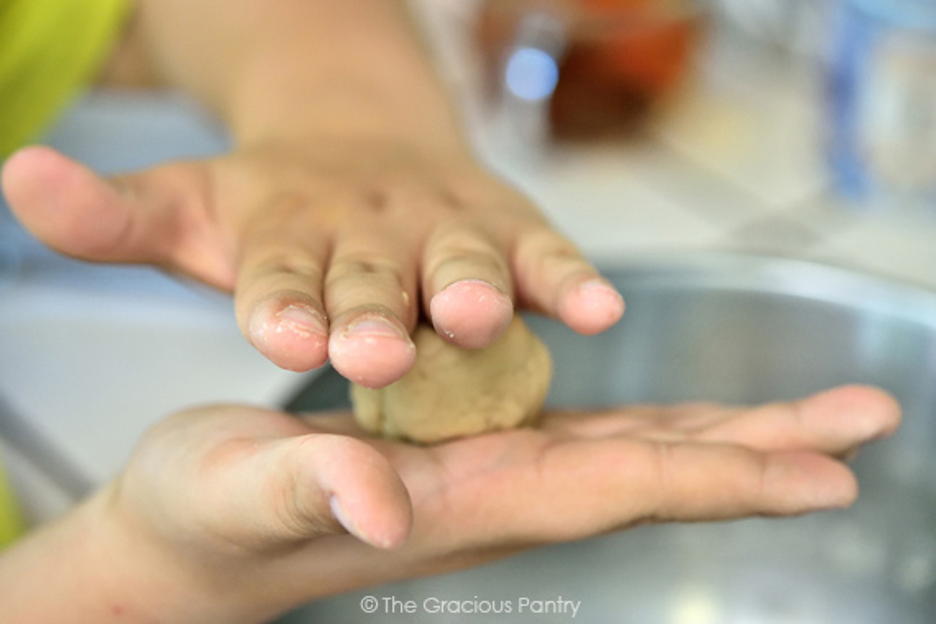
Q: What's the depth to the ball of dough at (460, 388)?
A: 22.2 cm.
Q: Check the length of the ball of dough at (460, 388).
A: 3.3 cm.
